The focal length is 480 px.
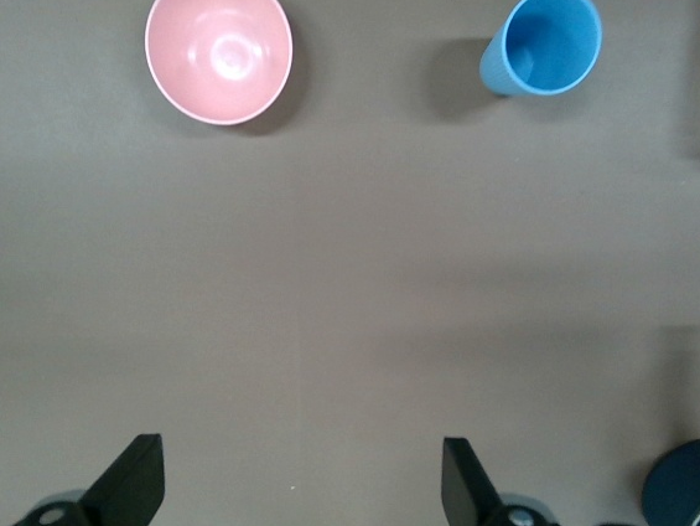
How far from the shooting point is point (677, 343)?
574mm

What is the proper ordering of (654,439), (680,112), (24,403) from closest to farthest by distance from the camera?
(680,112) < (24,403) < (654,439)

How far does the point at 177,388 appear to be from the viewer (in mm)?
562

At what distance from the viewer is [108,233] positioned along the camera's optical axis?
1.721ft

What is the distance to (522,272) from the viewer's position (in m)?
0.550

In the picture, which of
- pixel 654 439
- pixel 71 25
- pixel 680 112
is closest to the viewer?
pixel 71 25

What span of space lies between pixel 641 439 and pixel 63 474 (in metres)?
0.724

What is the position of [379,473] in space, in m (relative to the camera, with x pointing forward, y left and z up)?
(0.595, -0.037, -0.264)

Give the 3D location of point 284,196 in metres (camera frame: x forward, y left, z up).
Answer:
(0.523, 0.072, 0.072)

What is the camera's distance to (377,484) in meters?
0.597

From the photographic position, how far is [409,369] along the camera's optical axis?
1.864ft

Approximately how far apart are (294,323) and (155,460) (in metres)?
0.409

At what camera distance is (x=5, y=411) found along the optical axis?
56.1 centimetres

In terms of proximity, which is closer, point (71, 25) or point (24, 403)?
point (71, 25)

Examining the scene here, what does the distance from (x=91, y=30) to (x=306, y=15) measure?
22.0cm

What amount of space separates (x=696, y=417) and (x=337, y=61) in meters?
0.603

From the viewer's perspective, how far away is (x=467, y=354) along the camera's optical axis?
1.860ft

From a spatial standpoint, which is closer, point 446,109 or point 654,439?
point 446,109

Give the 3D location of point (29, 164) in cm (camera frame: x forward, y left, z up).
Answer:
(50.7, 34.6, 10.6)

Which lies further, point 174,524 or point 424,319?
point 174,524

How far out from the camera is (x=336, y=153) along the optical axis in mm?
517

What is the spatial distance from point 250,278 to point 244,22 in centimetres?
26.3

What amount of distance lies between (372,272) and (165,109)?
0.924 ft
